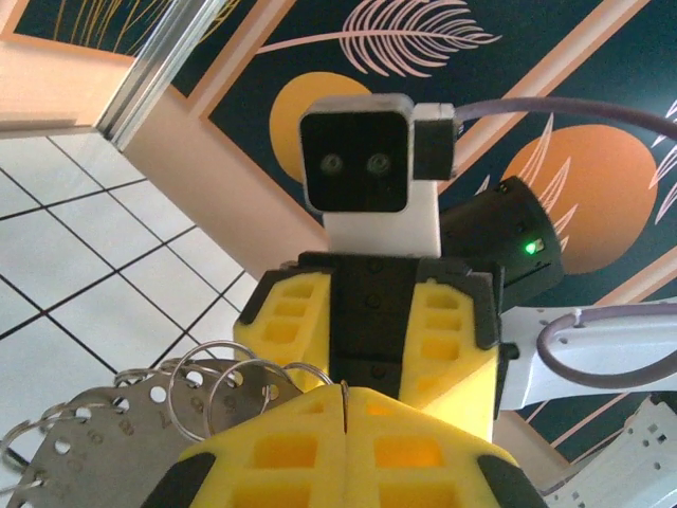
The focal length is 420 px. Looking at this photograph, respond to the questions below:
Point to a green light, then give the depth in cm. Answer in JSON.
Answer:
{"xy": [528, 248], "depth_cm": 23.0}

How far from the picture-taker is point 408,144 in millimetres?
154

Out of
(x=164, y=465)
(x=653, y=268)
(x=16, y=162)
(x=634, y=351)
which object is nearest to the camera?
(x=164, y=465)

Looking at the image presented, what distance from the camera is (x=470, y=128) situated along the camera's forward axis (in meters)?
0.619

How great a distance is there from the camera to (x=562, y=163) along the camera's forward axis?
0.617 m

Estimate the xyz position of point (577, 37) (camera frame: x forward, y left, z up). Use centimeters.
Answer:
(56.1, -32.6, 29.6)

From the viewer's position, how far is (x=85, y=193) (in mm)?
504

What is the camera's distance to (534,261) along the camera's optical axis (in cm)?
23.5

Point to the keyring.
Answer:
(107, 434)

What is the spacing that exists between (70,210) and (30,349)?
0.638 ft

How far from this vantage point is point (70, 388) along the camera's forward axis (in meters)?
0.334

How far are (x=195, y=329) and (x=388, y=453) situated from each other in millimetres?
449

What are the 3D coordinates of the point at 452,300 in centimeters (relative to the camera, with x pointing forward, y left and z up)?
(14.3, -3.9, -1.5)

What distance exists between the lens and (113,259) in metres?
0.465

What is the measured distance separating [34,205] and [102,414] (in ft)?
1.394

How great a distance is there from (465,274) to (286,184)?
561 millimetres

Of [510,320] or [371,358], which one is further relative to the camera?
[510,320]

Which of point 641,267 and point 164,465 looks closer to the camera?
point 164,465

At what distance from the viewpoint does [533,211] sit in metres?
0.228
